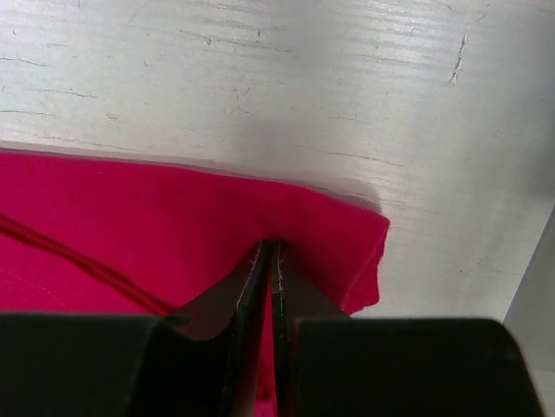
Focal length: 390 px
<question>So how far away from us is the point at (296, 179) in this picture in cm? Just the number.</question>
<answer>13.9</answer>
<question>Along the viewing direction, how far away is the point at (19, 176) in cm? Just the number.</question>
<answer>14.0</answer>
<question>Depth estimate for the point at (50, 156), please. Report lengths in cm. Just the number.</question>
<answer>13.8</answer>
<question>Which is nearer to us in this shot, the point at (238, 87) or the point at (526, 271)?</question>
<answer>point at (238, 87)</answer>
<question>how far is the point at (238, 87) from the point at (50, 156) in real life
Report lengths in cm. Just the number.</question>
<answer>7.2</answer>
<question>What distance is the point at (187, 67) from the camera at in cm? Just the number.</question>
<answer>12.5</answer>
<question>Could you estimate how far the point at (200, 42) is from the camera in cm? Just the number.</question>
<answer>12.1</answer>
